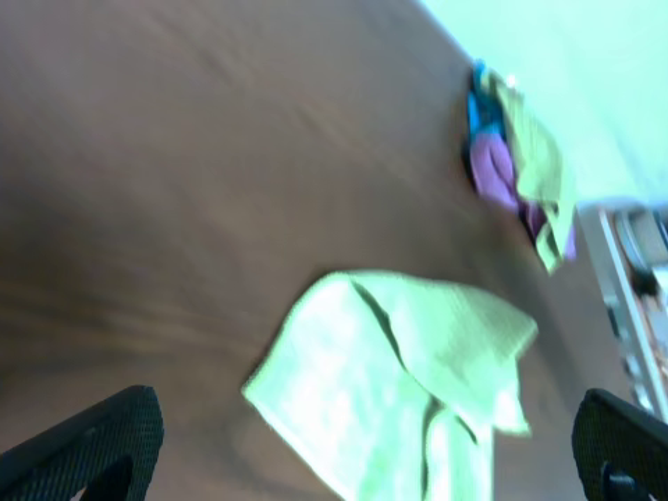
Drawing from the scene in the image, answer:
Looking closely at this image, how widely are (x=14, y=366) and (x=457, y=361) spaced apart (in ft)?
0.980

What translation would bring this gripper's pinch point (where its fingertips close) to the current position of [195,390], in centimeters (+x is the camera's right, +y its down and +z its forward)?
(-6.9, 3.1, 11.9)

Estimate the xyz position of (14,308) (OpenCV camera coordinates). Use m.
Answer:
(-0.118, 0.021, 0.173)

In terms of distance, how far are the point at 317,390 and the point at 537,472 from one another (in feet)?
1.045

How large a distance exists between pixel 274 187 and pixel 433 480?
8.79 inches

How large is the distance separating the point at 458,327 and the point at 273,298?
190mm

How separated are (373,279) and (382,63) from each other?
0.845 ft

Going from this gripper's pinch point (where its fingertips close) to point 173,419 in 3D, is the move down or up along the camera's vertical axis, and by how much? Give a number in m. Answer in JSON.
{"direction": "down", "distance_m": 0.040}

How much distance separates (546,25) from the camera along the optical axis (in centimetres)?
68.0

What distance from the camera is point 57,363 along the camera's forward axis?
177 millimetres

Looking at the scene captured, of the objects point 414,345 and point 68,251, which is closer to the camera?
point 68,251

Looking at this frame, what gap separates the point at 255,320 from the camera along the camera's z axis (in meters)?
0.251

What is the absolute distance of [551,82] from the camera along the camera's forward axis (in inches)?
30.17

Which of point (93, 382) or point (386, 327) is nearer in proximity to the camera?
point (93, 382)

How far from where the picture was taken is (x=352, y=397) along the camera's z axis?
284 millimetres

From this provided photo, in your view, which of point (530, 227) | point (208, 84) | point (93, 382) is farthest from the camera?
point (530, 227)

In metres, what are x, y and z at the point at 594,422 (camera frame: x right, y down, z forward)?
(0.051, 0.034, 0.084)

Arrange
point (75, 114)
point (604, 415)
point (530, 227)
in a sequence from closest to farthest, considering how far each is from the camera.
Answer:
point (604, 415) → point (75, 114) → point (530, 227)

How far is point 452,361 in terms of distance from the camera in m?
0.365

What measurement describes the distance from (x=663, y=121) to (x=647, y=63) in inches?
6.46

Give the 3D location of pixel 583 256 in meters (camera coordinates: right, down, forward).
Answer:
(0.521, 0.013, 0.908)

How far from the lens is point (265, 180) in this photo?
0.291 metres

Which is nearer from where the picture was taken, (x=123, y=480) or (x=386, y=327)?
(x=123, y=480)

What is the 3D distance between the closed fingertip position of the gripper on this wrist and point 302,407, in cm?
16.9

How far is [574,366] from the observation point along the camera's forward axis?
638 millimetres

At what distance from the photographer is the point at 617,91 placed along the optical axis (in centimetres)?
77.6

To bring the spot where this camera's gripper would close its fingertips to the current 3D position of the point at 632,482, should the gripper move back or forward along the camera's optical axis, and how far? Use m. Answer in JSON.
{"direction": "back", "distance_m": 0.020}
